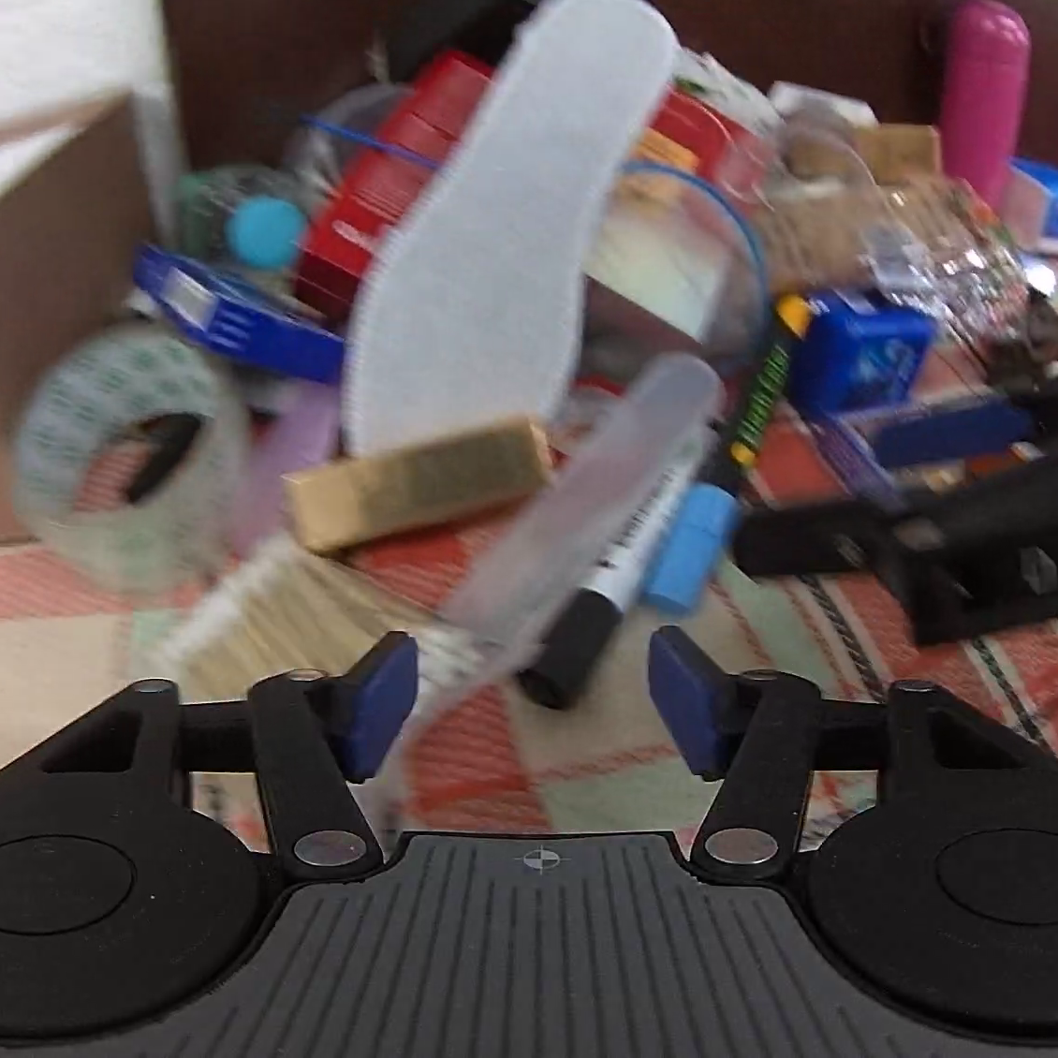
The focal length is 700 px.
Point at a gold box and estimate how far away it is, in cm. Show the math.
Location: (415, 488)
Endpoints: (289, 519), (549, 452)
Span in the image = √((549 - 289)² + (519 - 452)²) = 268 px
Physical span ≈ 8.4 cm
Depth = focal length · physical span / span in the image = 700 · 8.4 / 268 = 21.9 cm
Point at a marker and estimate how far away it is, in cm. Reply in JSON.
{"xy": [602, 600], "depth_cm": 20.6}
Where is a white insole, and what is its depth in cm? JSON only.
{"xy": [508, 216], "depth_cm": 23.6}
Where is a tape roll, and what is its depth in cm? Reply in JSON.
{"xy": [134, 460], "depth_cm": 25.3}
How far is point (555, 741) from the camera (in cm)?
18.6
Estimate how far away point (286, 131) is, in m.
0.368
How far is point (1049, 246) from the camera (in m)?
0.442
